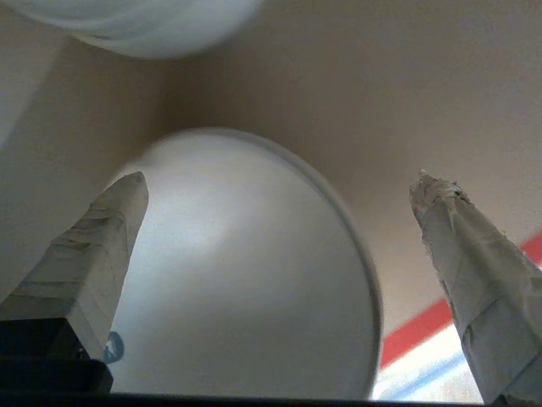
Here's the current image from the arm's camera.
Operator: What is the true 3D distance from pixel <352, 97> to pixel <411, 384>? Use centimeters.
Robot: about 28.5 cm
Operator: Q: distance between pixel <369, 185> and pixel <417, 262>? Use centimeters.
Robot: about 3.9 cm
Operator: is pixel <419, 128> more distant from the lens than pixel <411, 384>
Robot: no
